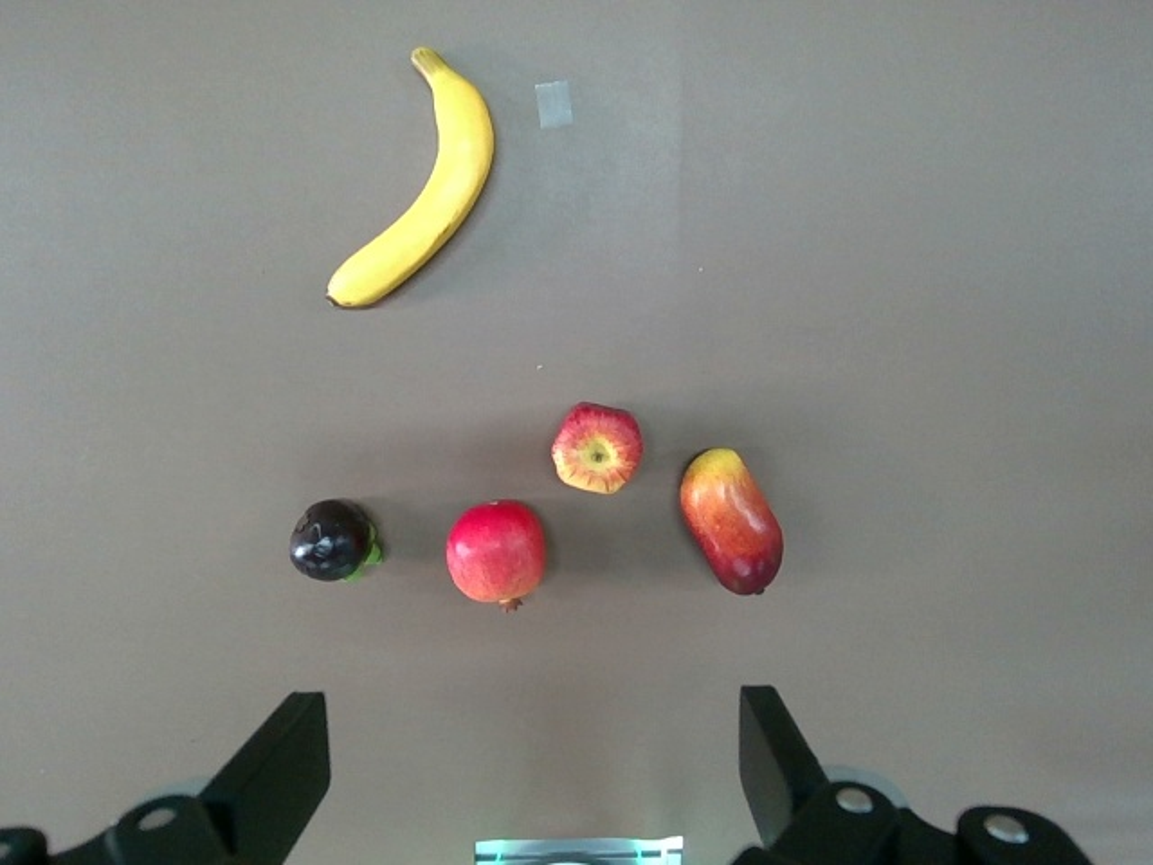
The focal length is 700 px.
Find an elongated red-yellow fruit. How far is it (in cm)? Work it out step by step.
Pixel: (734, 527)
Opposite edges: (696, 457), (766, 586)
Apparent size = sqrt((766 - 696)^2 + (586 - 457)^2) = 147 px
Real size ≈ 11.2 cm
Depth = focal length * real size / apparent size = 700 * 11.2 / 147 = 53.3 cm
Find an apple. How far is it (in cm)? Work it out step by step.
Pixel: (599, 446)
Opposite edges: (555, 438), (639, 459)
Apparent size = sqrt((639 - 555)^2 + (459 - 438)^2) = 87 px
Real size ≈ 6.3 cm
Depth = focal length * real size / apparent size = 700 * 6.3 / 87 = 50.7 cm
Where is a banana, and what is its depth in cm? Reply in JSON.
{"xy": [409, 242], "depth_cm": 49.1}
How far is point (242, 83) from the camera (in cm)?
49.6
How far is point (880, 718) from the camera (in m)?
0.62
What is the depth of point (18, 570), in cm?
58.2
